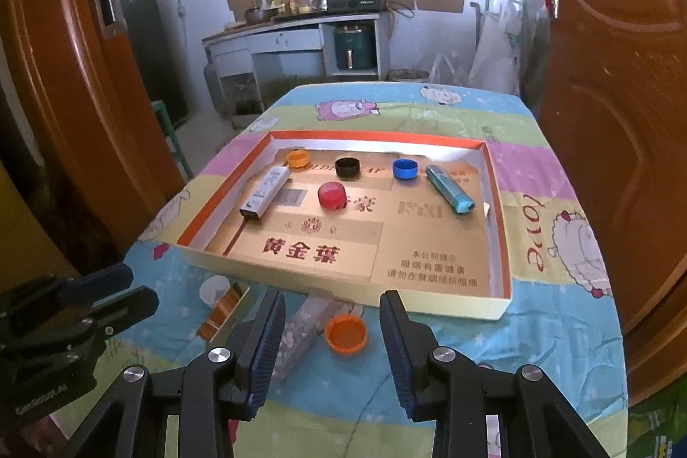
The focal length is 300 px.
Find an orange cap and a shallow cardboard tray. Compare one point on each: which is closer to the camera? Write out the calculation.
Orange cap: pixel (346, 333), depth ≈ 20.5 cm
Shallow cardboard tray: pixel (498, 228), depth ≈ 23.8 cm
Depths: 20.5 < 23.8
Answer: orange cap
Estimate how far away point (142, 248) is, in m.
0.30
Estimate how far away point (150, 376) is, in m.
0.06
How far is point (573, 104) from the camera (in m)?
0.60
